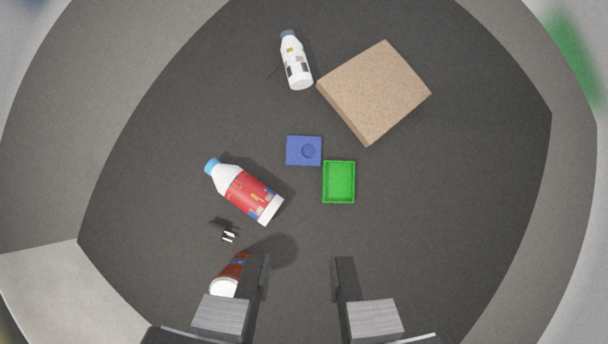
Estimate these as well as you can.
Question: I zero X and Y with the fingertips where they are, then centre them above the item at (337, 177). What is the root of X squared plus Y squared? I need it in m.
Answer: 0.089 m

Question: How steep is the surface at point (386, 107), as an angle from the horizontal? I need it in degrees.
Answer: 0°

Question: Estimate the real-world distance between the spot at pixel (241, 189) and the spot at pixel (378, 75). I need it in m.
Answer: 0.324 m

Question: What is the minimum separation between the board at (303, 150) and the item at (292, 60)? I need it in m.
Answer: 0.089 m

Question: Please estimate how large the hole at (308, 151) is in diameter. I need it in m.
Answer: 0.026 m

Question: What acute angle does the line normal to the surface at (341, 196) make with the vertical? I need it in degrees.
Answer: 0°

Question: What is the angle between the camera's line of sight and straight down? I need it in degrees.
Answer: 4°

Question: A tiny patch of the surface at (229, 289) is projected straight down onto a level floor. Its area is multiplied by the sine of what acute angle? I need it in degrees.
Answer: 90°

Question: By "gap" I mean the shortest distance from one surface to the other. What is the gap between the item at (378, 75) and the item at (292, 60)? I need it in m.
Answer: 0.007 m

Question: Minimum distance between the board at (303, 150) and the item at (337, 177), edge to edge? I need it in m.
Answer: 0.005 m

